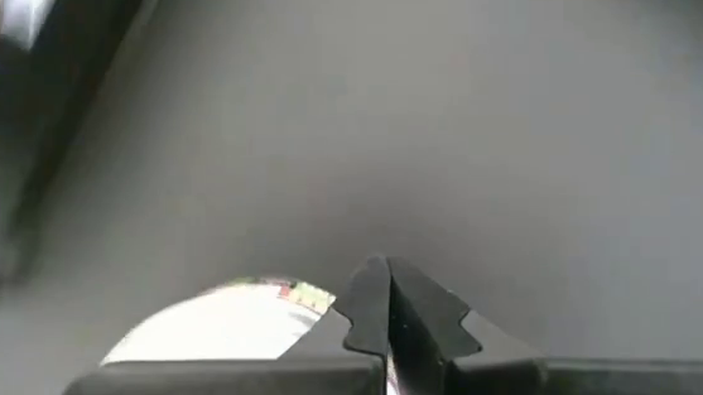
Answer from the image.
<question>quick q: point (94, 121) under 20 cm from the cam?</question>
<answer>yes</answer>
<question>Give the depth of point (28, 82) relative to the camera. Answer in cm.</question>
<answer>about 11.2 cm</answer>
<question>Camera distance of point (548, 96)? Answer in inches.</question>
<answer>about 5.1 in</answer>
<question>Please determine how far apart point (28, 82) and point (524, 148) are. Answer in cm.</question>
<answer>about 14.6 cm</answer>
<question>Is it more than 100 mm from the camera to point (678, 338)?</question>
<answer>yes</answer>
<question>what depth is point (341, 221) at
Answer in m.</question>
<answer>about 0.134 m</answer>
